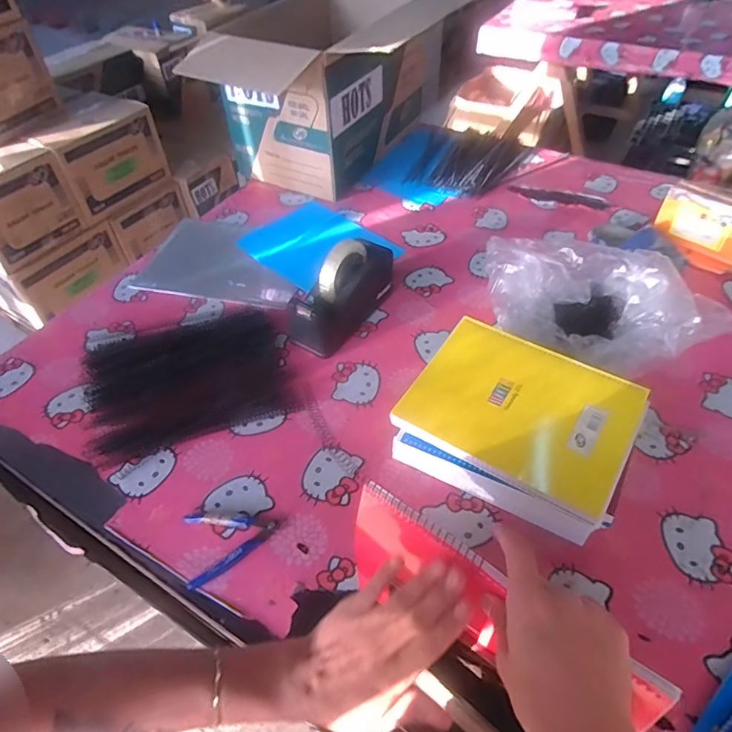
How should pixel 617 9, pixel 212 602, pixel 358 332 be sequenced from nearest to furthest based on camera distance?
pixel 212 602, pixel 358 332, pixel 617 9

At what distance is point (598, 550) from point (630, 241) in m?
0.61

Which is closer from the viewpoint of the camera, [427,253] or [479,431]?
[479,431]

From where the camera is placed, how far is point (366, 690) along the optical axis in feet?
1.28

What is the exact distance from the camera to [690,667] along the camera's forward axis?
0.51 m

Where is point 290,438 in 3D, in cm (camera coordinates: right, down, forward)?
(-10.7, 10.3, 71.5)

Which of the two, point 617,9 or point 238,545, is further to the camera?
point 617,9

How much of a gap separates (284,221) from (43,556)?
1.33m

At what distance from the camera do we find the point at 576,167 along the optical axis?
120.8 cm

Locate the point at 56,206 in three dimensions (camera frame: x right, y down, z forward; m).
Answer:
(-1.154, -0.596, 1.889)

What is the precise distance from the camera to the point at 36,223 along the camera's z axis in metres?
1.85

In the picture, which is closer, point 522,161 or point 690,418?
point 690,418

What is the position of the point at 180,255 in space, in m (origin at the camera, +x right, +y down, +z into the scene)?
(-0.377, -0.223, 1.028)

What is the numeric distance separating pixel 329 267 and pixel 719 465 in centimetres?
60.7

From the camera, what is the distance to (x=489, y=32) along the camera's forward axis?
2.07m

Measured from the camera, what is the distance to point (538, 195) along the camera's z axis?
1146mm

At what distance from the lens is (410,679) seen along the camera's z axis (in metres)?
0.39

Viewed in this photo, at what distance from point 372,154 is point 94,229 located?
4.610 feet

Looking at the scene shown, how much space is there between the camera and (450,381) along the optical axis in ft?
2.13

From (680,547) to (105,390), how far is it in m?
0.81

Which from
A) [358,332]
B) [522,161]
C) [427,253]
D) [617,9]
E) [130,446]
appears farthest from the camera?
[617,9]

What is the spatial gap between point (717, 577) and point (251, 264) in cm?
93.9

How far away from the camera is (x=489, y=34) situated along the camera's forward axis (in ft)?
6.82
